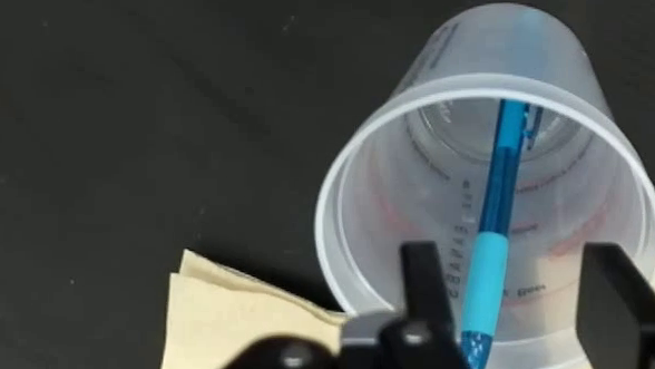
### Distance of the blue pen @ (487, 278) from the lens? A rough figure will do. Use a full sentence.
The range from the camera to the blue pen @ (487, 278) is 9 in.

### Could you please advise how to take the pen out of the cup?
Grip the pen gently by its barrel near the cup's opening and draw it straight out, taking care not to knock the rim.

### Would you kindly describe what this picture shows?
A translucent plastic cup with printed markings lies on its side on a dark surface with a blue pen inside it, next to some pale yellow folded material, with black gripper parts in the foreground.

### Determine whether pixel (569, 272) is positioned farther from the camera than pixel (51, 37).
Nope.

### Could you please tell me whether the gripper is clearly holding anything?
The black gripper jaws are open and do not clearly appear to be gripping anything.

